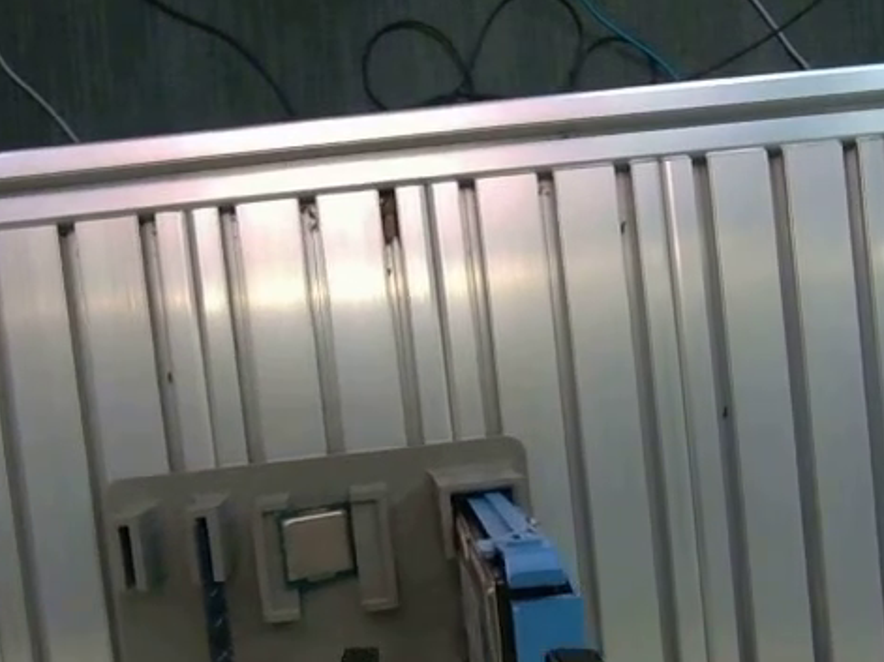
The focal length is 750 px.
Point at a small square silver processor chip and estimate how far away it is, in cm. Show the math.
Position in the image: (314, 541)
Opposite edges: (313, 511), (321, 580)
Apparent size = √((321 - 313)² + (580 - 511)²) = 69 px
Real size ≈ 3.3 cm
Distance = focal length · real size / apparent size = 750 · 3.3 / 69 = 35.9 cm
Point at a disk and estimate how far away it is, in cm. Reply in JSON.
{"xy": [520, 584], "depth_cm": 21.3}
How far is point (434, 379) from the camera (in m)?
0.374
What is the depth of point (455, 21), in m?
1.188
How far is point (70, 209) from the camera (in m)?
0.365
